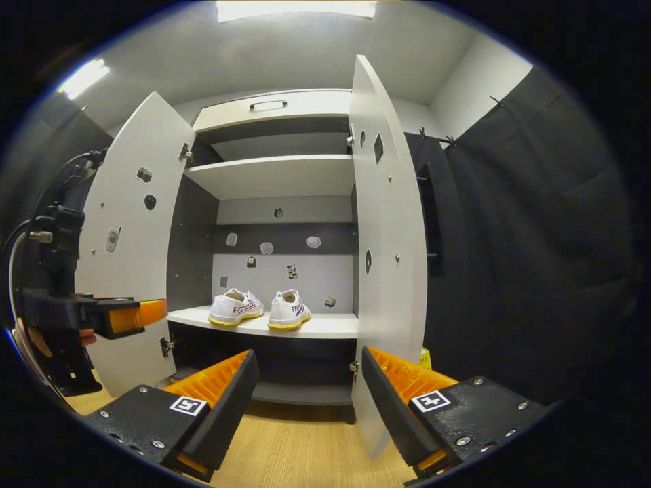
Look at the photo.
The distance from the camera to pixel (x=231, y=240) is 76.3cm.
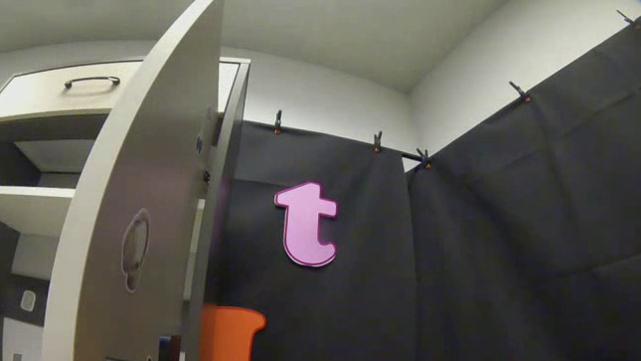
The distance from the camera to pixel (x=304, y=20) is 165.5cm.
